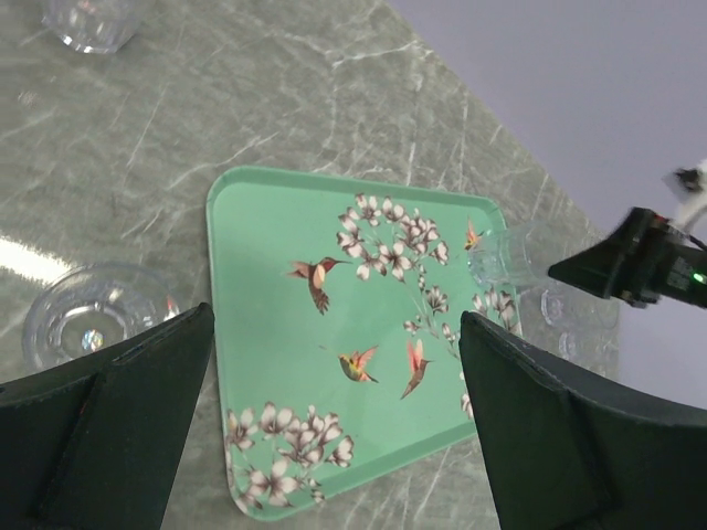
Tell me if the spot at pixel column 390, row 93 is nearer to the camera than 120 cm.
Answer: Yep
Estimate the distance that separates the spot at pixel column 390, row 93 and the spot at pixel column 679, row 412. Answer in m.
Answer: 0.548 m
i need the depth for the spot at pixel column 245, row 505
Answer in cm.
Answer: 34.6 cm
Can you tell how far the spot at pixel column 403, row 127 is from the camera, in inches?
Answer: 22.0 in
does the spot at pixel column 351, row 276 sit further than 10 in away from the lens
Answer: Yep
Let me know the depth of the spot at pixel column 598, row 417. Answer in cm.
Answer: 6.5 cm
